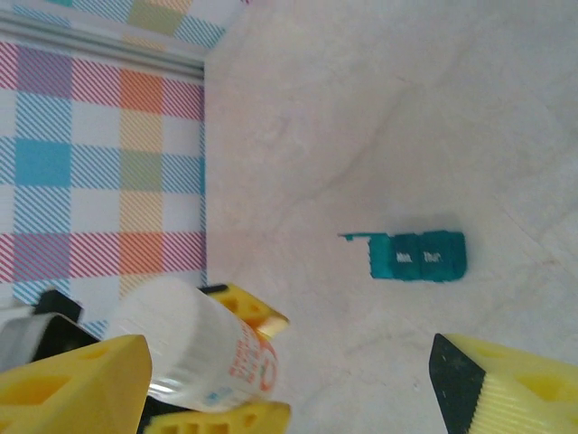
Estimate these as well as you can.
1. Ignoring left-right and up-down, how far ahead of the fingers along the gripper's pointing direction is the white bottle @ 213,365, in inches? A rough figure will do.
1
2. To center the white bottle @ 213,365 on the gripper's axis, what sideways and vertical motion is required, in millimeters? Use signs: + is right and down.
(-28, 35)
